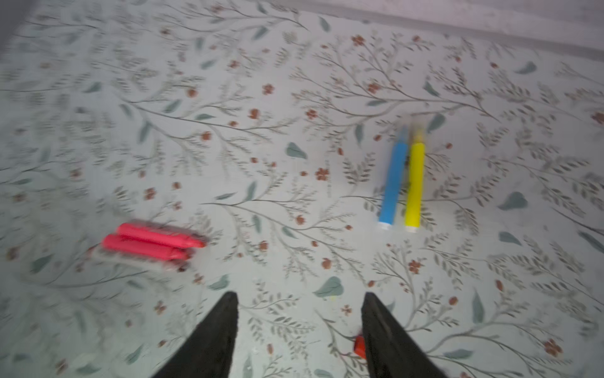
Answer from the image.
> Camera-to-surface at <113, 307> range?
approx. 10.2in
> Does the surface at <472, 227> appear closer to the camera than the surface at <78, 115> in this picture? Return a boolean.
true
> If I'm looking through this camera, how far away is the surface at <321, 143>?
approx. 10.9in
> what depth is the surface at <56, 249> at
approx. 11.2in
